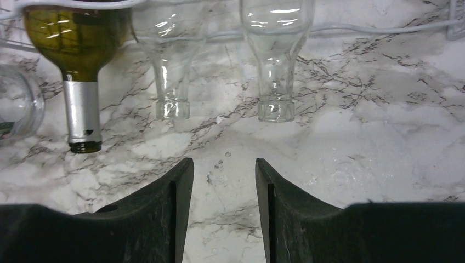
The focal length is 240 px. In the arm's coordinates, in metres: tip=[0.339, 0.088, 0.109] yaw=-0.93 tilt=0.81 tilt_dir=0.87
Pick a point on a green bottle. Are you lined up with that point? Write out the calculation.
Green bottle: at (77, 49)
Spot straight below the gripper: (250, 143)
Gap right in the picture ~ -0.142 m
Gap up in the picture ~ 0.087 m
Picture right, in the arm's axes = (cos(yaw), sin(yaw)) = (cos(-0.93), sin(-0.93)) = (0.598, -0.802)
Picture up, in the arm's axes = (-sin(yaw), cos(yaw)) = (0.802, 0.598)
Move = gap right * picture right + gap up * picture up = -0.142 * (0.598, -0.802) + 0.087 * (0.802, 0.598) = (-0.015, 0.166) m
Goal = tip + move = (0.339, 0.088) + (-0.015, 0.166) = (0.324, 0.254) m
Length of the move = sqrt((-0.015)**2 + 0.166**2) = 0.167 m
Lined up (within 0.02 m)? 0.167 >= 0.02, so no
